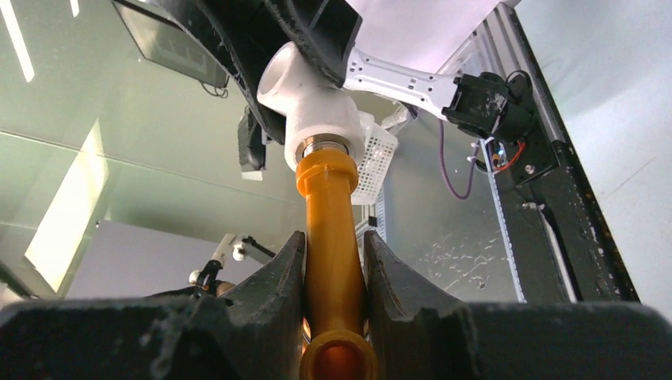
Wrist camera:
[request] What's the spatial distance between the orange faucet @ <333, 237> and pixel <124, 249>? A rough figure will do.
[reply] 2.06 m
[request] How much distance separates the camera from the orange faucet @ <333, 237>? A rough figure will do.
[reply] 0.12 m
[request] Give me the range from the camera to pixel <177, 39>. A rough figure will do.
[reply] 0.67 m
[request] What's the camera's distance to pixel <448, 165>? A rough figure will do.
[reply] 0.71 m
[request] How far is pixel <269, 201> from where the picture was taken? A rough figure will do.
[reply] 1.76 m
